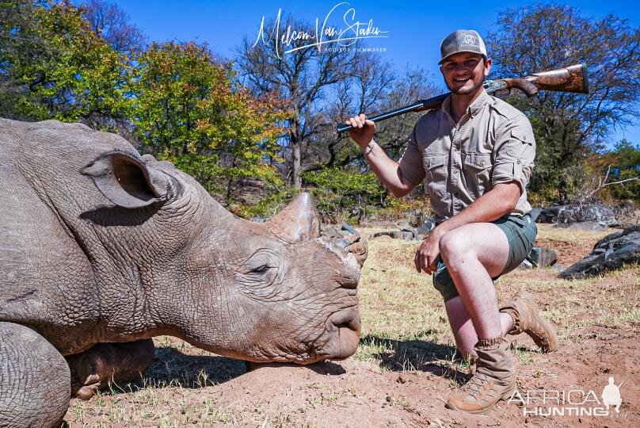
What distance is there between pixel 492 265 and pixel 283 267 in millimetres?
1457

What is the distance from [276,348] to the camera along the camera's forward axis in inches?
130

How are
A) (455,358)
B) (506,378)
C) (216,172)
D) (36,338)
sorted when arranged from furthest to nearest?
(216,172) → (455,358) → (506,378) → (36,338)

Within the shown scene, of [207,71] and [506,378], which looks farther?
[207,71]

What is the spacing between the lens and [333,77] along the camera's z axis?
1259 inches

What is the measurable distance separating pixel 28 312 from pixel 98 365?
0.89m

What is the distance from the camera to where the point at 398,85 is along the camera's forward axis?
111 ft

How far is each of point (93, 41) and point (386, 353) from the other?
1775 cm

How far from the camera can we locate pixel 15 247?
2781mm

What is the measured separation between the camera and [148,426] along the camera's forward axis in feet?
9.79

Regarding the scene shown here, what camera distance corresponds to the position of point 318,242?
3.41m

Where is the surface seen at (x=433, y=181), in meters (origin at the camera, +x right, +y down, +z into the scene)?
(0.90, -0.26, 4.16)

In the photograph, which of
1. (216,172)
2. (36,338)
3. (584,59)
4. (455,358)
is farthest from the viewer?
(584,59)

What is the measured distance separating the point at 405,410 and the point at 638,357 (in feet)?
6.82

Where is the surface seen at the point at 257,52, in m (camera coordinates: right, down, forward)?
(-3.67, -9.52, 30.91)

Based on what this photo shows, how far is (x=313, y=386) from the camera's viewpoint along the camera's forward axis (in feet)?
10.9

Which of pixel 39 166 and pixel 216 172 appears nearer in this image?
pixel 39 166

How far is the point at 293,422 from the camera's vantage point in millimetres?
2891

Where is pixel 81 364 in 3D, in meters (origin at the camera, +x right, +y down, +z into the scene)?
(-1.59, 1.00, 3.49)

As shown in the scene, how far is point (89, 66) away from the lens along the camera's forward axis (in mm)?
18844

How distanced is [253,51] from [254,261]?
96.9 ft

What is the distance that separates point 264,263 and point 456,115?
1.97 m

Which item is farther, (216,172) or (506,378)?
(216,172)
